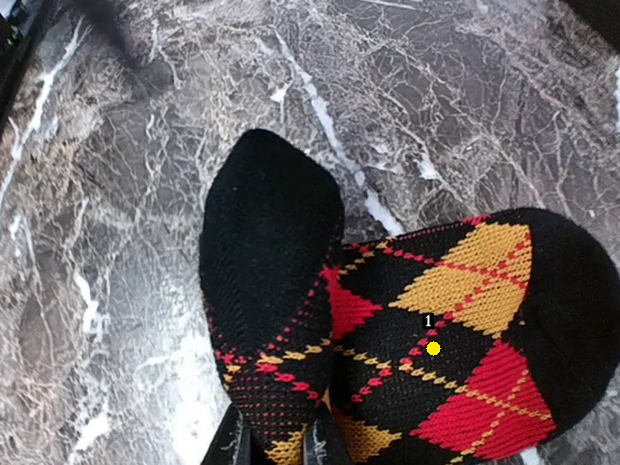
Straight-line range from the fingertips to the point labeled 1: 5 centimetres.
